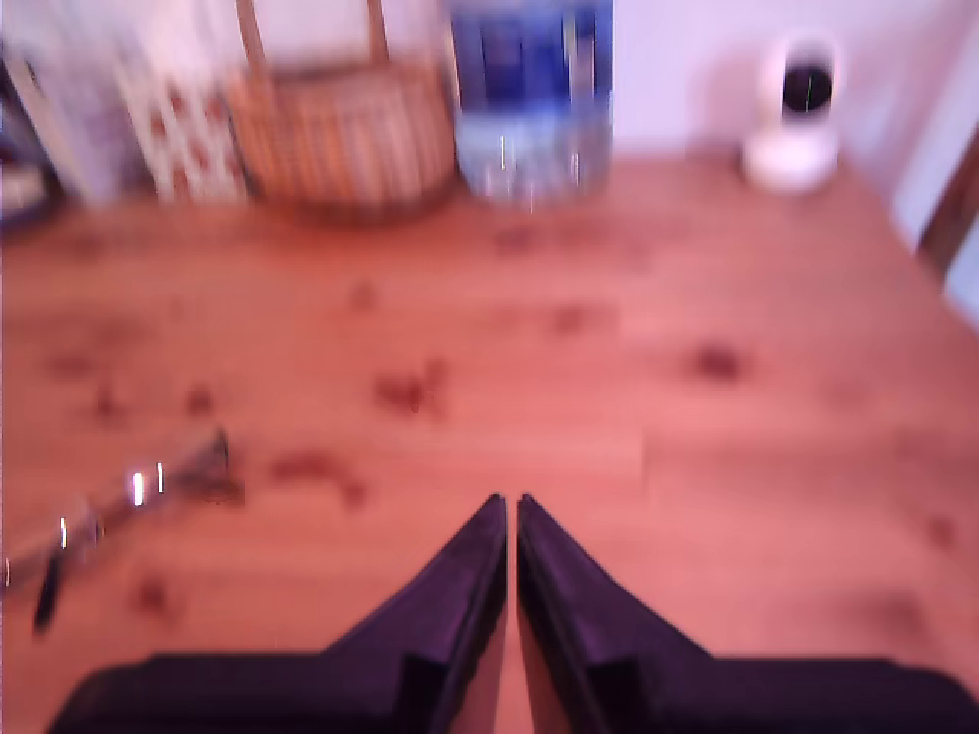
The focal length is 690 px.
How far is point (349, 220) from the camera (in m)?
0.662
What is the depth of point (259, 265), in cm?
60.2
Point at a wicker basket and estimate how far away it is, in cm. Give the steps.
Pixel: (352, 138)
Endpoints: (231, 109), (447, 109)
Span in pixels = 447 - 231 = 216 px
Physical span ≈ 19.4 cm
Depth = focal length × physical span / span in pixels = 690 × 19.4 / 216 = 62.0 cm
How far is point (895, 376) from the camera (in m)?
0.399
